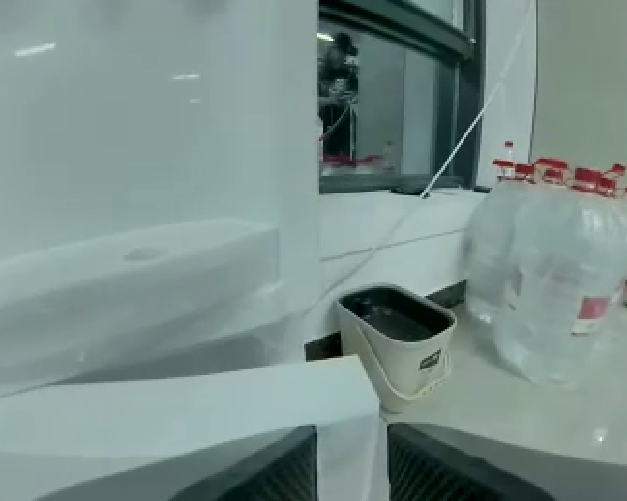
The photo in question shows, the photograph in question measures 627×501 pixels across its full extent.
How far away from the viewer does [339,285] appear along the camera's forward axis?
642mm

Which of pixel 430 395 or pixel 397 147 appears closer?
pixel 430 395

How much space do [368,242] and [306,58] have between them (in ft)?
1.780

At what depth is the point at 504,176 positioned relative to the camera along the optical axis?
0.799 m

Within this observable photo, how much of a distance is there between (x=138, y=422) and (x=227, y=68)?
172 millimetres

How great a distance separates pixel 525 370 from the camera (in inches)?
22.02

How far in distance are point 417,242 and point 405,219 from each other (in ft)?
0.274

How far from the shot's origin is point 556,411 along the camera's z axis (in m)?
0.446

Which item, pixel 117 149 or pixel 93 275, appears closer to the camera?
pixel 93 275

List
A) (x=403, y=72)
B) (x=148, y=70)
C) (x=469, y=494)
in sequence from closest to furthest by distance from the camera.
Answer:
(x=469, y=494), (x=148, y=70), (x=403, y=72)

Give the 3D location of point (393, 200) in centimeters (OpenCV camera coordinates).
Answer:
(23.7, -15.3, 84.7)

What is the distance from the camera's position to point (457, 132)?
4.098 feet

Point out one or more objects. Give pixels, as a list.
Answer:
- door (113,430)

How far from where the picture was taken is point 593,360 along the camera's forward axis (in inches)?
22.26

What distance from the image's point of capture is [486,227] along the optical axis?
2.555 feet

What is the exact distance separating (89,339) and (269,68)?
0.490 ft

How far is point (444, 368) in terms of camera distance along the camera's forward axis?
52.8 cm

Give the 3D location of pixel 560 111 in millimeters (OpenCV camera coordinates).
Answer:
(920, -569, 852)
